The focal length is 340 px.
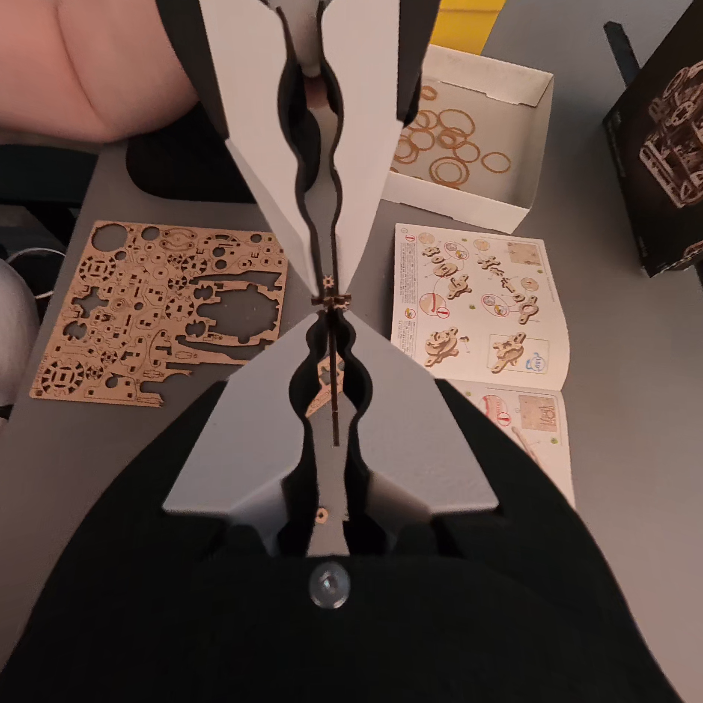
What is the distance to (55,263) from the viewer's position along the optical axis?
42.5 cm

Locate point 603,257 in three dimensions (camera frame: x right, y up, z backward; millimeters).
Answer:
(235, 89, -335)

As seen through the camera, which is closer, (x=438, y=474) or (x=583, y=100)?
(x=438, y=474)

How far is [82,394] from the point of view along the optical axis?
25.4cm

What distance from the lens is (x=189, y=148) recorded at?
0.32m

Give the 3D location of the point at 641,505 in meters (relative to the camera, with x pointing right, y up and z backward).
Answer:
(0.211, -0.112, -0.266)

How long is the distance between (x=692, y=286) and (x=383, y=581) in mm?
425

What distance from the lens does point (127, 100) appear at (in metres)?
0.27

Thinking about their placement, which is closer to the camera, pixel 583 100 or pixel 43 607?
pixel 43 607

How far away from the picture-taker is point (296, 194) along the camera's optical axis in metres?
0.12

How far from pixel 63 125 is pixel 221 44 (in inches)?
11.16

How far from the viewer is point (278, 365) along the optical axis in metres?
0.10

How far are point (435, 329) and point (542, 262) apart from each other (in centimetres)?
13.0

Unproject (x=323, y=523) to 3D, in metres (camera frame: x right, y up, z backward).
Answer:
(-0.020, -0.119, -0.243)

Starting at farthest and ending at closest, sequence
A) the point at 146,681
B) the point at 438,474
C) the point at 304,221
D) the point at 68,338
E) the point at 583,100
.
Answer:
the point at 583,100, the point at 68,338, the point at 304,221, the point at 438,474, the point at 146,681

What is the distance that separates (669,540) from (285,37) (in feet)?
1.22

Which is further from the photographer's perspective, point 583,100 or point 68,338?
point 583,100

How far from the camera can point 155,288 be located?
287 mm

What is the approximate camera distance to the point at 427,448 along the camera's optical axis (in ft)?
0.25

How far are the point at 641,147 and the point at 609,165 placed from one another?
0.04 meters

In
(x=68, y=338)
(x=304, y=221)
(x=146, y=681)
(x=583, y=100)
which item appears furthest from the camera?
(x=583, y=100)

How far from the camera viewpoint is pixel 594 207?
353 millimetres
